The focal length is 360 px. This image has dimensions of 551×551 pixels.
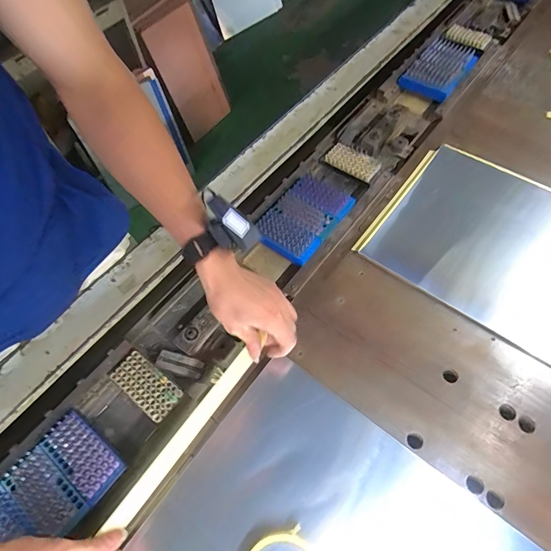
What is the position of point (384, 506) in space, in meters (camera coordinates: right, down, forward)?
(0.130, 0.276, 0.431)

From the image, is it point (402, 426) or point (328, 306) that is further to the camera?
point (328, 306)

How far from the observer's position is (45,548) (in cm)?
33.7

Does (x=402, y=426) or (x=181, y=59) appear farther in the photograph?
(x=181, y=59)

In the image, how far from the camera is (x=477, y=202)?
686 millimetres

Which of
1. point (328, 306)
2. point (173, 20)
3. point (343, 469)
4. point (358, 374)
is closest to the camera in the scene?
point (343, 469)

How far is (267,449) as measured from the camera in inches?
18.56

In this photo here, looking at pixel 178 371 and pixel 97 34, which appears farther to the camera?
pixel 178 371

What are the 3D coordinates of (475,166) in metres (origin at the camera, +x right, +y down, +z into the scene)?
(0.397, -0.216, 0.716)

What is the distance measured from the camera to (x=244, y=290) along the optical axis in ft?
1.395

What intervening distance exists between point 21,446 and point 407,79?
101.3 cm

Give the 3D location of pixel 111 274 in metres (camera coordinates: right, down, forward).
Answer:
(-0.252, -0.002, 0.555)

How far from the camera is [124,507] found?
457mm

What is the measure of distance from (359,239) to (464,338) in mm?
231

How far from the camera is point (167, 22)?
5.473 ft

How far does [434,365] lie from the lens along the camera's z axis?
1.705 ft

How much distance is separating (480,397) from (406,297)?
0.170m

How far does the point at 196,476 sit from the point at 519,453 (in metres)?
0.411

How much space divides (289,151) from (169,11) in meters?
1.441

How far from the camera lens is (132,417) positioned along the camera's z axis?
0.530 meters

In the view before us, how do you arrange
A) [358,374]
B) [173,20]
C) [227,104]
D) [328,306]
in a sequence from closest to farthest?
1. [358,374]
2. [328,306]
3. [173,20]
4. [227,104]

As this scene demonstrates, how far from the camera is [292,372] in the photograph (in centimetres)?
50.6

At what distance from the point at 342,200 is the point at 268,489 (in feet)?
1.565
